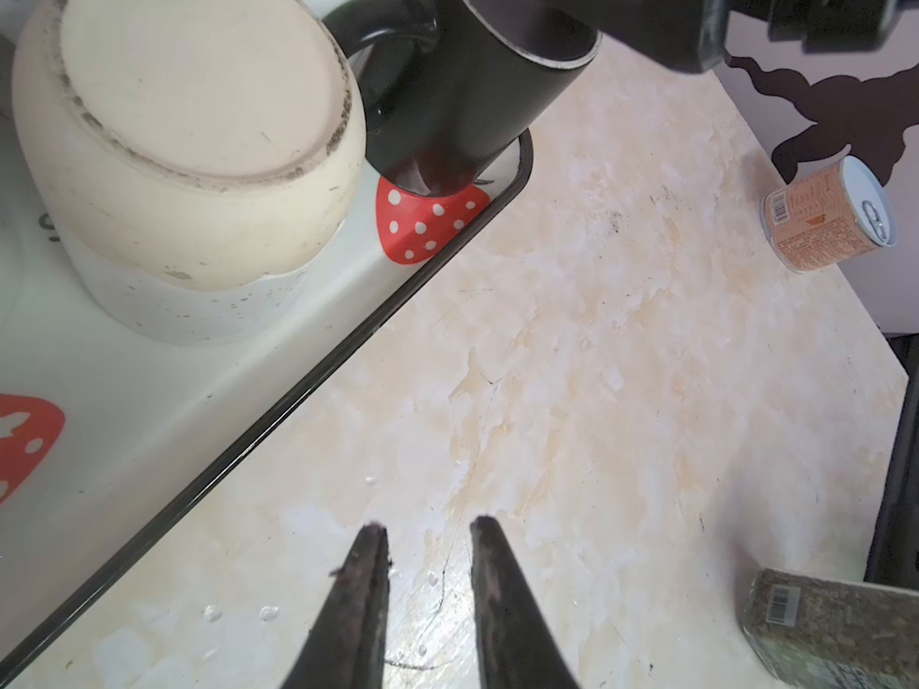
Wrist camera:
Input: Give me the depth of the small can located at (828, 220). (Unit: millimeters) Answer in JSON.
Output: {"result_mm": 377}
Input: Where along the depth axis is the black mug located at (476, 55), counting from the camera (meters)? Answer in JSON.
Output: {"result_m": 0.172}
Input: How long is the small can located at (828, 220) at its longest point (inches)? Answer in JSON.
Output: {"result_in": 4.0}
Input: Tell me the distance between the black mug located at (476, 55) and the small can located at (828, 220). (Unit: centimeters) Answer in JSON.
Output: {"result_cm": 36.7}
